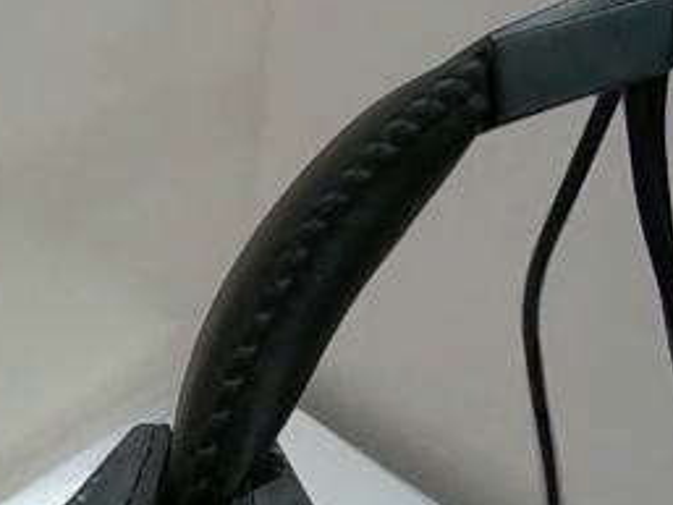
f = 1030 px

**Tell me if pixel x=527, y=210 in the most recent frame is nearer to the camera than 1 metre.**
Yes.

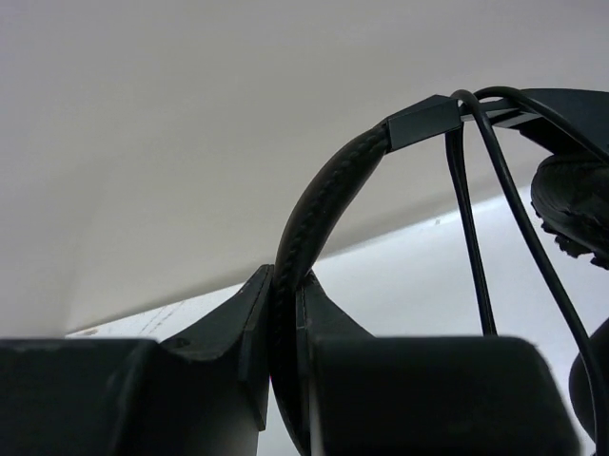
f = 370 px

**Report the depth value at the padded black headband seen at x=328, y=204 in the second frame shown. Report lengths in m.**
0.113 metres.

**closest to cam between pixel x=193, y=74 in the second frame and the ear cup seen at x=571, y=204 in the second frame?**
The ear cup seen at x=571, y=204 in the second frame.

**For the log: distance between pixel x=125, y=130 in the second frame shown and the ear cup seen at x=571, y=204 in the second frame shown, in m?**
0.376 metres.

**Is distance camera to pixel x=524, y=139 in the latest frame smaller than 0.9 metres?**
Yes.

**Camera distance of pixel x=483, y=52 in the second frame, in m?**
0.366 metres.

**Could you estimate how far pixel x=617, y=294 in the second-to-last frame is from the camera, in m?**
0.712 metres.

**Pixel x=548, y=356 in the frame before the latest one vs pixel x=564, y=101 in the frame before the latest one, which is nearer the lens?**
Pixel x=564, y=101 in the frame before the latest one.

